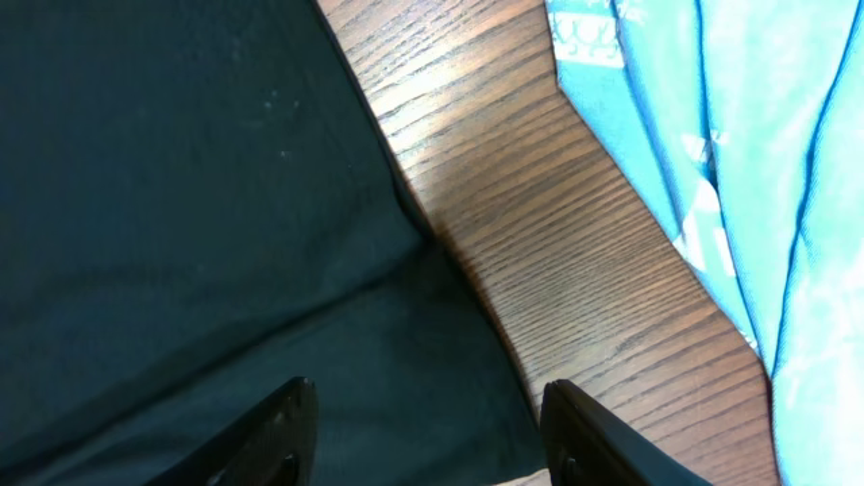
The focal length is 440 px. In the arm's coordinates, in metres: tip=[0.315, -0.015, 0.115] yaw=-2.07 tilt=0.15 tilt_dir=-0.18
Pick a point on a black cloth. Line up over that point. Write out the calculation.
Black cloth: at (223, 263)
Going straight down, the gripper lands at: (441, 242)
Gap right in the image: about -0.113 m
Gap up in the image: about -0.015 m
Image right, in the arm's axes = (cos(yaw), sin(yaw)) = (cos(-2.07), sin(-2.07)) = (-0.479, -0.878)
Image up, in the arm's axes = (-sin(yaw), cos(yaw)) = (0.878, -0.479)
Move = gap right * image right + gap up * image up = -0.113 * (-0.479, -0.878) + (-0.015) * (0.878, -0.479) = (0.041, 0.106) m
Goal = tip + move = (0.315, -0.015) + (0.041, 0.106) = (0.356, 0.091) m
Distance to move = sqrt(0.041^2 + 0.106^2) = 0.114 m
Lined up to begin with (within 0.02 m)? 0.114 >= 0.02, so no
